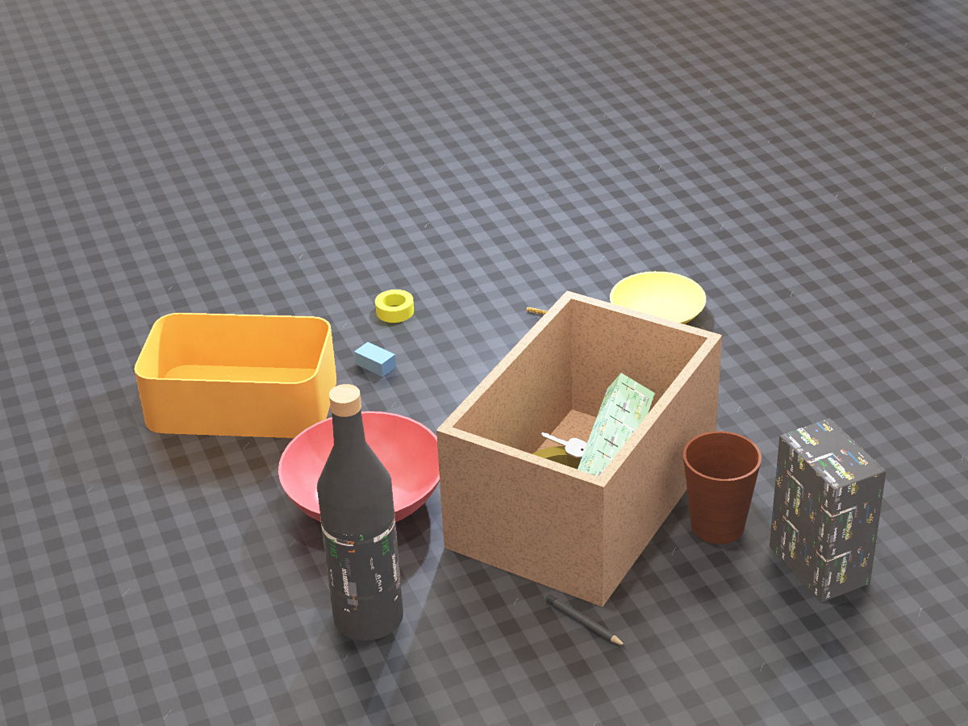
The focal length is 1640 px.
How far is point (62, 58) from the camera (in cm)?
291.7
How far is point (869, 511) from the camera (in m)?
1.711
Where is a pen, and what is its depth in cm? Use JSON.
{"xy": [583, 619], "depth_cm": 174.2}
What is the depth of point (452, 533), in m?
1.832
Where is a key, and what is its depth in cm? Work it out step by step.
Location: (570, 445)
Opposite edges: (541, 433), (583, 451)
Apparent size = √((583 − 541)² + (451 − 433)²) = 46 px
Actual size ≈ 5.3 cm
Distance from the camera = focal length × actual size ÷ apparent size = 1640 × 5.3 ÷ 46 = 189.0 cm
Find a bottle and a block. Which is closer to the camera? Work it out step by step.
Bottle: pixel (358, 527), depth ≈ 164.6 cm
Block: pixel (375, 359), depth ≈ 211.4 cm
Compare the depths: 164.6 < 211.4
Closer to the camera: bottle
